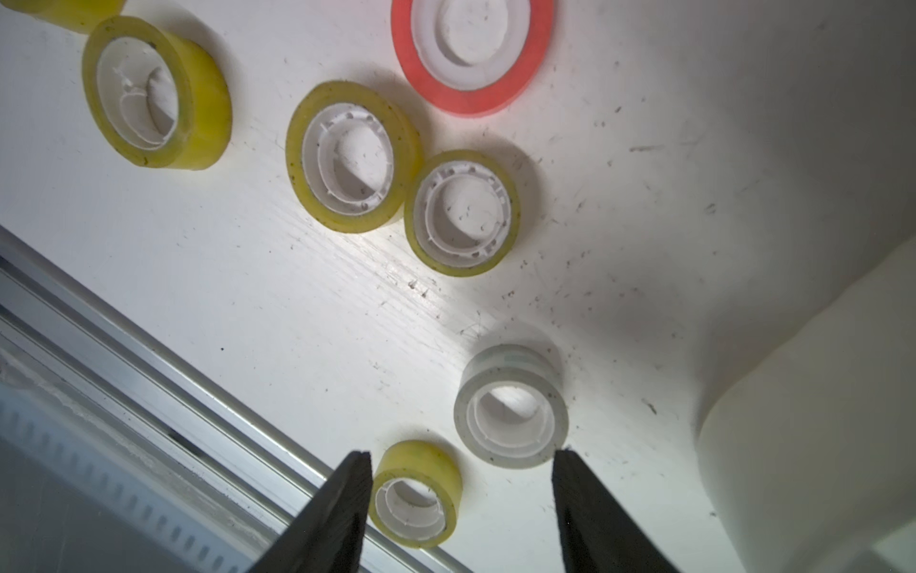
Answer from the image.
tool tip to the coral-red tape roll located at (473,48) along axis	7.5 cm
lateral move to align with the coral-red tape roll located at (473,48)	right by 0.4 cm
in-hand camera vertical offset from the tool axis to the coral-red tape roll located at (473,48)	up by 10.7 cm
